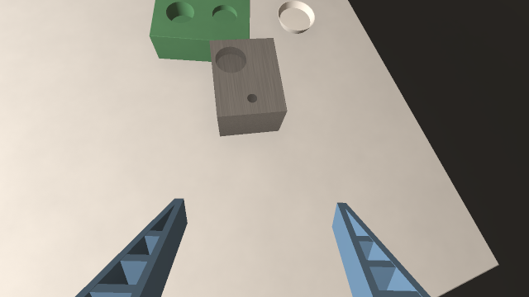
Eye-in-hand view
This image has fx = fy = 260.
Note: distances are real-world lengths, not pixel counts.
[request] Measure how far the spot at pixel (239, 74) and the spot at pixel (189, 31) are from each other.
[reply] roughly 4.3 inches
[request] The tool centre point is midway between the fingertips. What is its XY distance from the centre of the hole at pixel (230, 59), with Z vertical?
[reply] roughly 8.4 inches
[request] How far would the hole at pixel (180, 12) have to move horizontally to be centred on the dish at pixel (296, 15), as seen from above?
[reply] roughly 7.6 inches
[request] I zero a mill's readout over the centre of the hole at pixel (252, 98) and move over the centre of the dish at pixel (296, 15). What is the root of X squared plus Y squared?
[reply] roughly 8.4 inches
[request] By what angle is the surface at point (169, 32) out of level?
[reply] roughly 1 degree
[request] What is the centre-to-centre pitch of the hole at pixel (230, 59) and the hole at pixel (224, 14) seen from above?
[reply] roughly 3.7 inches
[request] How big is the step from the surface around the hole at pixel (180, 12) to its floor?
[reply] roughly 1.0 inches
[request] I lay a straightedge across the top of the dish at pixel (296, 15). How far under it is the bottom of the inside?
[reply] roughly 0.4 inches
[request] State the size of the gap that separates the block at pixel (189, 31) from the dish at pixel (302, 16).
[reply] roughly 2.0 inches
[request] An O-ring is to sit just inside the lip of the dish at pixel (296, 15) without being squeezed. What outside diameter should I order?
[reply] roughly 2.5 inches
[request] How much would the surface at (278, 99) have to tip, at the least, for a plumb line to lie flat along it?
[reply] roughly 90 degrees
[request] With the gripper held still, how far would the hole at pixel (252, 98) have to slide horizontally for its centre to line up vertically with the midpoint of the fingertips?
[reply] roughly 6.1 inches
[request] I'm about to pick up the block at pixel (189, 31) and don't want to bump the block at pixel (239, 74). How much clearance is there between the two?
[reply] roughly 0.3 inches
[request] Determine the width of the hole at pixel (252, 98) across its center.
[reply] roughly 0.5 inches
